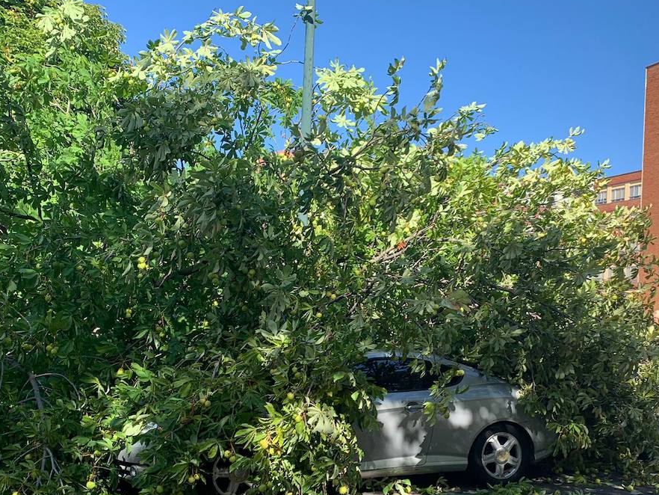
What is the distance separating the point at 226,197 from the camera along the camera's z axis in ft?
20.2

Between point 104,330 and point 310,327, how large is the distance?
175 centimetres

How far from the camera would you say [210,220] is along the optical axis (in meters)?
5.99

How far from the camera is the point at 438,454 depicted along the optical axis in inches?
290

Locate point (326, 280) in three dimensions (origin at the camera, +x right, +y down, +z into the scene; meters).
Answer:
(-0.02, 0.27, 6.53)

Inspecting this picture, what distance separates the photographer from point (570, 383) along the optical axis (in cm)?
761

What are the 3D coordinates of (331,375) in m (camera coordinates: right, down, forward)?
(0.01, 0.96, 6.07)

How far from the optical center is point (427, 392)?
7.32 meters

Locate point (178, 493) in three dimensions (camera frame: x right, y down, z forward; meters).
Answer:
(-1.14, 1.86, 6.14)

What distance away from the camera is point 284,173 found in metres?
6.62

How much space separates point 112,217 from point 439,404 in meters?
3.05

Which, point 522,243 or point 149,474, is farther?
point 522,243

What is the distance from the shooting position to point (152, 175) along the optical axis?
264 inches

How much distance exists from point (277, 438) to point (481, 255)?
280cm

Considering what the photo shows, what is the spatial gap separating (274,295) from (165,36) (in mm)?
3061

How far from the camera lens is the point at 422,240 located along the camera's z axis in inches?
293

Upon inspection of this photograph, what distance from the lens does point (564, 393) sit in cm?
762

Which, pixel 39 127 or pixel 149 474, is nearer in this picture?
pixel 149 474

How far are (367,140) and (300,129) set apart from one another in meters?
1.25

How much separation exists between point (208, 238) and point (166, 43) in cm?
241
